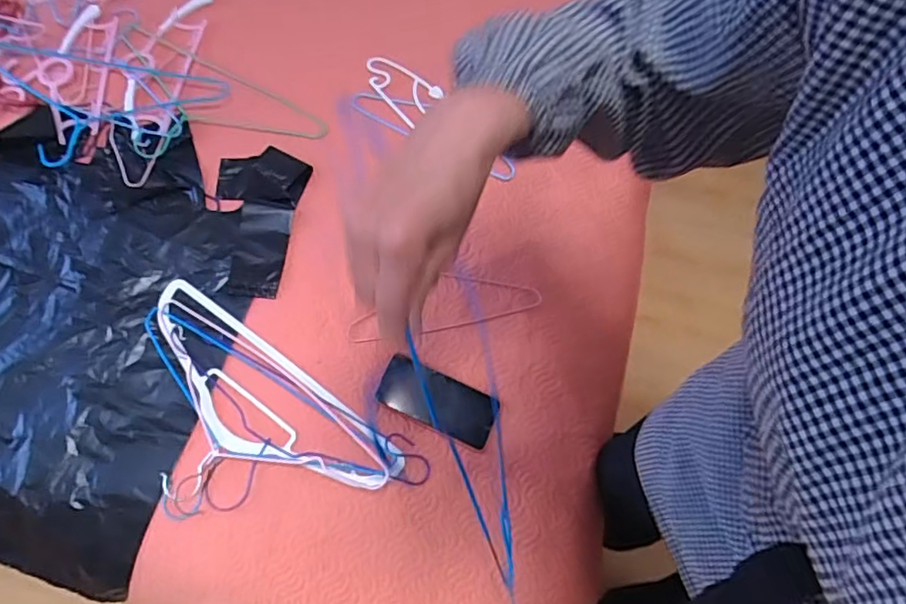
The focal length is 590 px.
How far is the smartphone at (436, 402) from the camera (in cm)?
80.1
